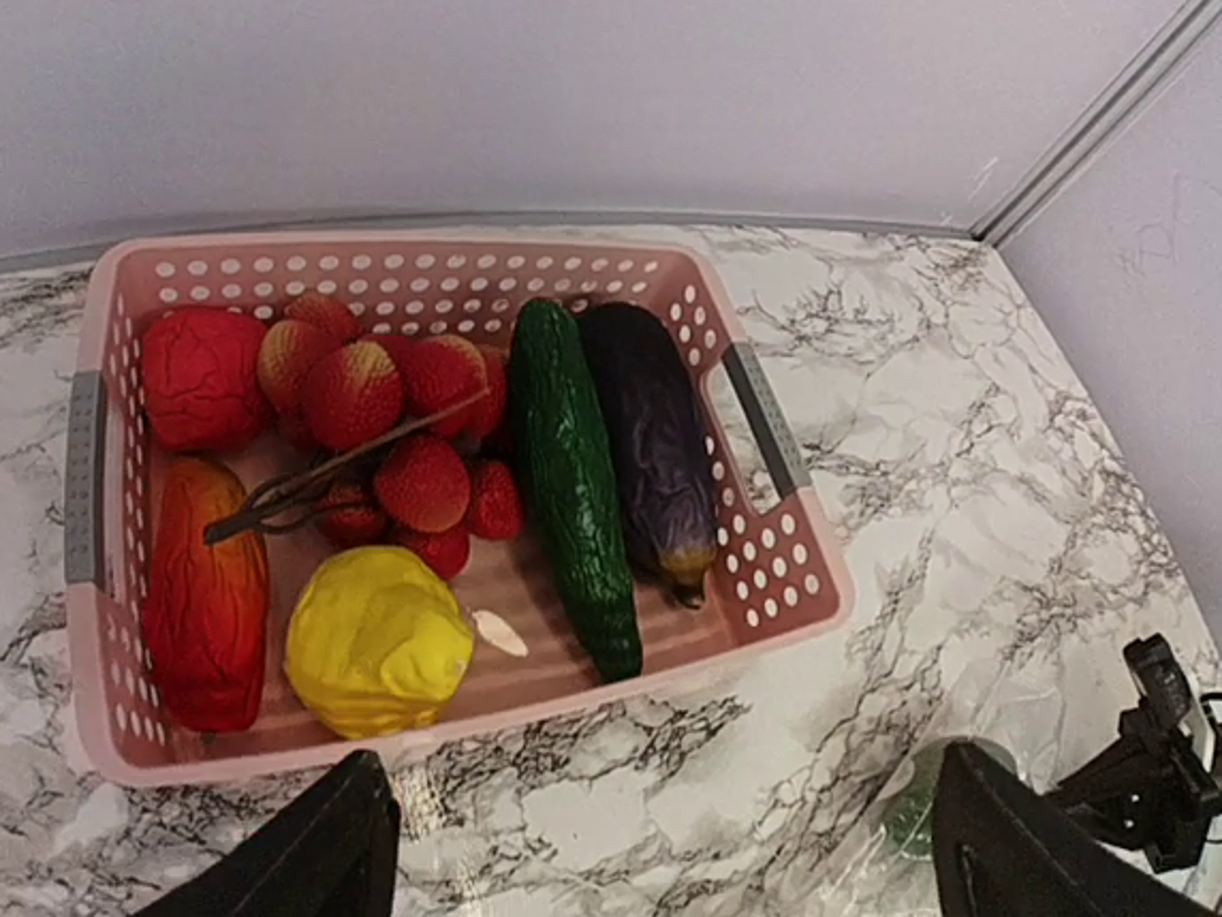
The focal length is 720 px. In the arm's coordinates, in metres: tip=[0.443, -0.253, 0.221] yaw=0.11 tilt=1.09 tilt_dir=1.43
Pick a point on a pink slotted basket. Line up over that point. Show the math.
Pink slotted basket: at (772, 561)
Going straight down, the gripper lands at: (443, 823)
Gap right in the image ≈ 0.132 m
Gap up in the image ≈ 0.122 m
Image right, in the arm's axes = (cos(yaw), sin(yaw)) = (cos(0.11), sin(0.11)) = (0.994, 0.110)
Image up, in the arm's axes = (-sin(yaw), cos(yaw)) = (-0.110, 0.994)
Move = gap right × image right + gap up × image up = 0.132 × (0.994, 0.110) + 0.122 × (-0.110, 0.994) = (0.118, 0.136) m
New position = tip + move = (0.443, -0.253) + (0.118, 0.136) = (0.561, -0.117) m
Length of the move = √(0.118² + 0.136²) = 0.180 m
Lined up before the move (within 0.02 m)? 0.180 ≥ 0.02, so no
